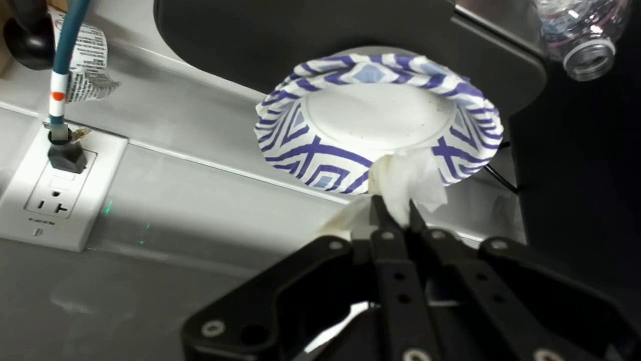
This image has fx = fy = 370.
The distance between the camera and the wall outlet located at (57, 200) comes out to 311 mm.
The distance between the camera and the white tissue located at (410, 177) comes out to 166 mm.
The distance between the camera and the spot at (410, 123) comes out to 254 mm.
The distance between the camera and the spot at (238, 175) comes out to 399 mm.
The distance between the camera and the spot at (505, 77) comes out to 223 mm.
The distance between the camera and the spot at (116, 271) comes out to 316 mm.
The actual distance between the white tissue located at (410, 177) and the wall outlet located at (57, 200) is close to 302 mm.
